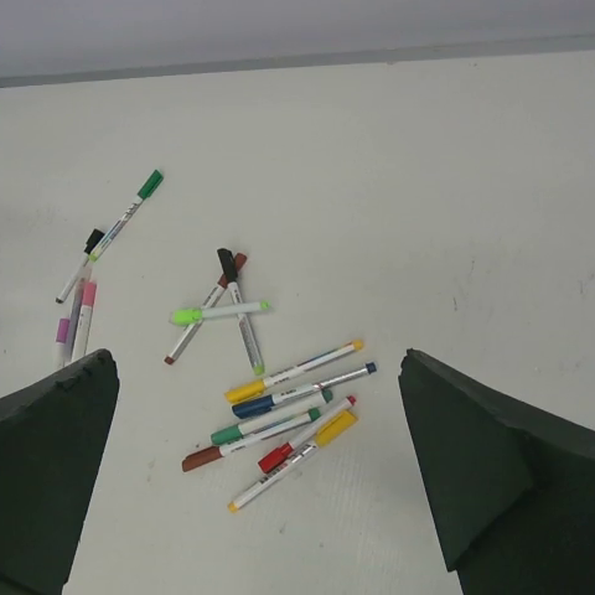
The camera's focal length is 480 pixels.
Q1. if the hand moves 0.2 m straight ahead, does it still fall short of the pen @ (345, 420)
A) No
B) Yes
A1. A) No

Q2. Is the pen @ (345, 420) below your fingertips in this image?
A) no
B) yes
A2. B) yes

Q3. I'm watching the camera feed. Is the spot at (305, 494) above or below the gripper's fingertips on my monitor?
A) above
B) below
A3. B) below

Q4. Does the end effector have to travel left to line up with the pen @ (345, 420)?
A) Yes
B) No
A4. B) No

